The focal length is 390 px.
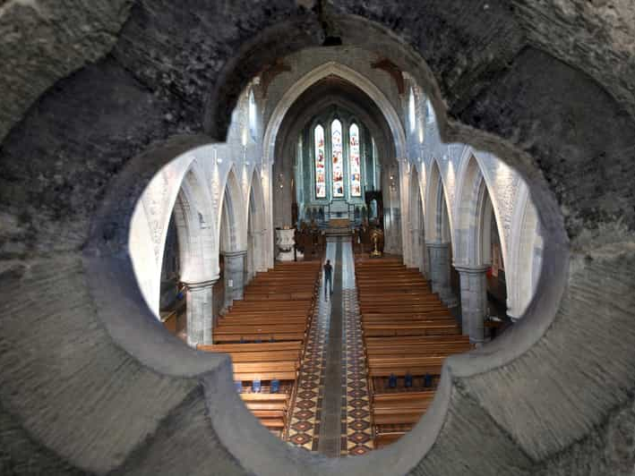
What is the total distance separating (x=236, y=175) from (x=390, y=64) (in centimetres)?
757

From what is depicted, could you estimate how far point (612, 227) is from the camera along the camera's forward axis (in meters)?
1.04

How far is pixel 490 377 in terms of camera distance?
3.51 feet

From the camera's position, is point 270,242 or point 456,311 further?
point 270,242

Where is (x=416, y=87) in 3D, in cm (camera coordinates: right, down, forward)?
(331, -507, 1300)

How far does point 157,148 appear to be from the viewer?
119 centimetres

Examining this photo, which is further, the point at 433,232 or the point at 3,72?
the point at 433,232

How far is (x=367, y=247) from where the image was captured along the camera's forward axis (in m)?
22.2

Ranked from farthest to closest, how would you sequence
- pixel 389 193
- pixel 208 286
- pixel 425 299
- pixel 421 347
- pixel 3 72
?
pixel 389 193, pixel 425 299, pixel 208 286, pixel 421 347, pixel 3 72

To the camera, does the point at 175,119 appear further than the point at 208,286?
No

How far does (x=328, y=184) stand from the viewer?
29.3 metres

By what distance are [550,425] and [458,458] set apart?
0.84 ft

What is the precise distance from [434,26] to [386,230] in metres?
20.0

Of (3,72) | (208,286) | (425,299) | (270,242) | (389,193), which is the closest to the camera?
(3,72)

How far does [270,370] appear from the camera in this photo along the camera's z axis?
21.6 ft

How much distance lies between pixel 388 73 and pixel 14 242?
53.1 feet

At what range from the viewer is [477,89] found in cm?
106

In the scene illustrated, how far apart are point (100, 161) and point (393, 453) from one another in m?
1.29

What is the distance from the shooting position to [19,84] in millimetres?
984

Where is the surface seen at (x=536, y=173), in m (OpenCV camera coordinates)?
(0.63, -0.19, 1.11)

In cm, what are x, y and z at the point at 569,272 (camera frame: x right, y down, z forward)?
(70, 10, 107)

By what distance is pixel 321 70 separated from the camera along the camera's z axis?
15.8 metres

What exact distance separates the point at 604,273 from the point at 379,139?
840 inches
